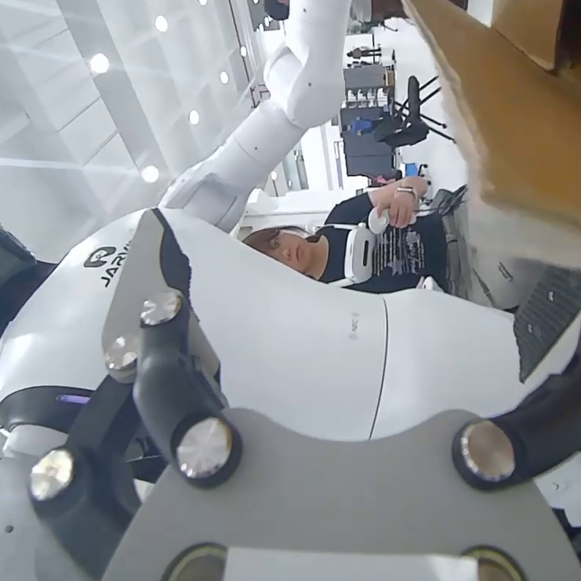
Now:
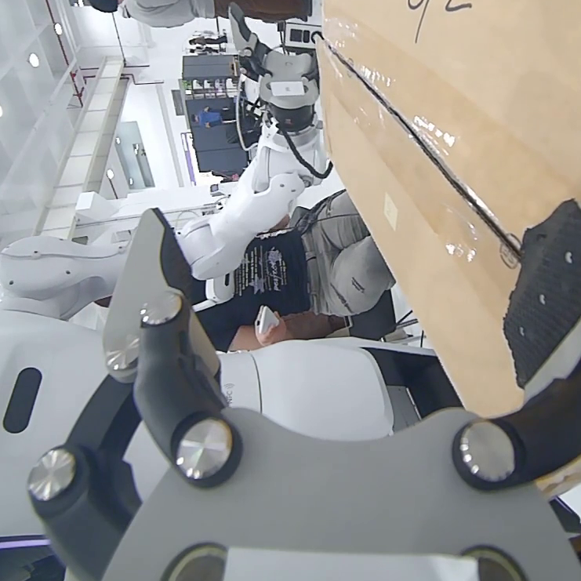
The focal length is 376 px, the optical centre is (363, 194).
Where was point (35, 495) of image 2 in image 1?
on the gripper
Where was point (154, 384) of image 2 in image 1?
on the gripper
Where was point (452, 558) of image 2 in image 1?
on the gripper
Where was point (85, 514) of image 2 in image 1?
on the gripper
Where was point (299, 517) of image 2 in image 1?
on the gripper
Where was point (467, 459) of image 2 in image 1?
on the gripper
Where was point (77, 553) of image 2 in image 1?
on the gripper
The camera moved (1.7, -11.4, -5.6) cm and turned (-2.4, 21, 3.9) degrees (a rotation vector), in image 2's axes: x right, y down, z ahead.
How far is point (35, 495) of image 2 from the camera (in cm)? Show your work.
Same point in image 1: it moves with the camera, so can't triangulate
Estimated depth ≈ 5.7 cm
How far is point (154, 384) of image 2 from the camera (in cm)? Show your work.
Same point in image 1: it moves with the camera, so can't triangulate
Estimated depth ≈ 6.9 cm
